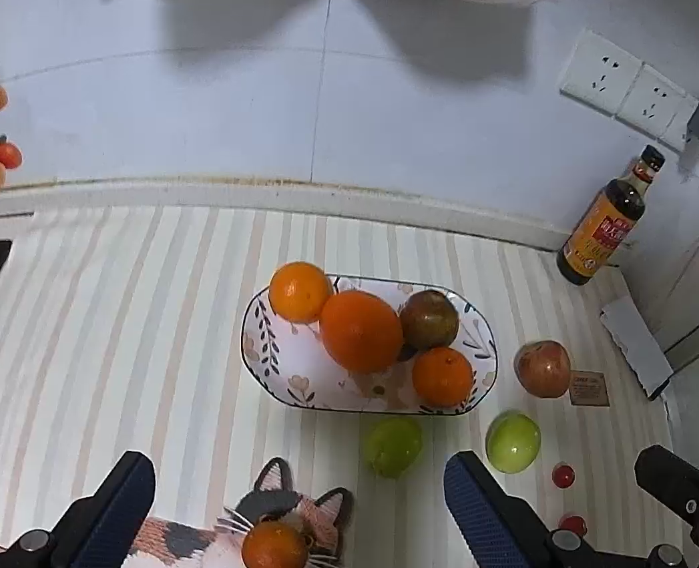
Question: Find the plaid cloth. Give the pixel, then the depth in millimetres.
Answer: can't see any plaid cloth

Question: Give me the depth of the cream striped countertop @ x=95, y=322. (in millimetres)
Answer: 398

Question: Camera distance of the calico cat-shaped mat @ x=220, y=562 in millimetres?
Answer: 281

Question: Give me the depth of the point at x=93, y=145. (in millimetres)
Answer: 430

